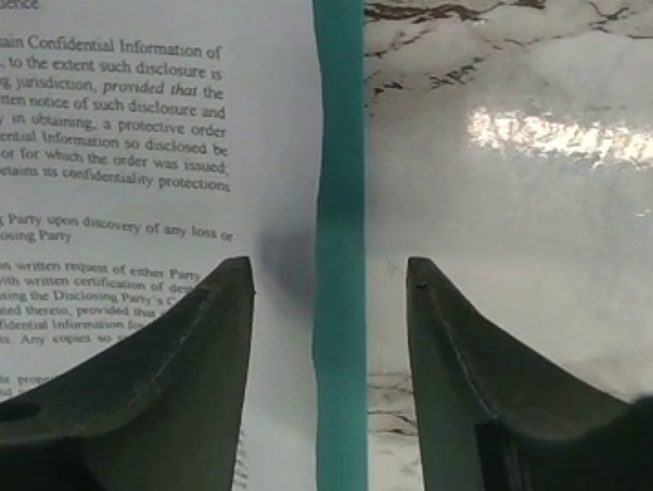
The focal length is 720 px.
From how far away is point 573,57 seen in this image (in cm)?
14.9

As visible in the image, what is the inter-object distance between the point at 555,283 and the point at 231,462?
0.093 metres

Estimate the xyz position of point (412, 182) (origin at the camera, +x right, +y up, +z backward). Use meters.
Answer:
(0.020, 0.015, -0.166)

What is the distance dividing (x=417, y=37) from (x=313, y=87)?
25 millimetres

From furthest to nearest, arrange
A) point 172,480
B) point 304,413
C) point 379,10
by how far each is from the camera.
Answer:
1. point 304,413
2. point 379,10
3. point 172,480

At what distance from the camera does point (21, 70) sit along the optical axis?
0.156 meters

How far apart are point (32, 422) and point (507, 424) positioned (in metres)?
0.046

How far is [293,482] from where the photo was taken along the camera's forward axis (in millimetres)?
215

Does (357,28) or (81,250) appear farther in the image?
(81,250)

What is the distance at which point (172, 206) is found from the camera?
17.0cm

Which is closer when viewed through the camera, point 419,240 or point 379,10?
point 379,10

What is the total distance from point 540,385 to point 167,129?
0.351ft

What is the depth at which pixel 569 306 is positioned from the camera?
0.594ft

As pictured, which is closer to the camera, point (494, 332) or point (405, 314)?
point (494, 332)

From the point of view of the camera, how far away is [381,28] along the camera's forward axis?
0.148 m

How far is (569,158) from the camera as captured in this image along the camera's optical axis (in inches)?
6.33

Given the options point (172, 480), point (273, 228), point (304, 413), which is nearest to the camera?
point (172, 480)

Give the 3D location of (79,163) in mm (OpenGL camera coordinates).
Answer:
(-57, 19, -166)

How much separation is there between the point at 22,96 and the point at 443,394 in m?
0.119

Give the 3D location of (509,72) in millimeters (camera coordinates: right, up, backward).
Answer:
(40, 37, -151)

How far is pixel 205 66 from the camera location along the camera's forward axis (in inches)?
6.02

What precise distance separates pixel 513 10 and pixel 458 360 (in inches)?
3.36

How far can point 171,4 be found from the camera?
147 mm
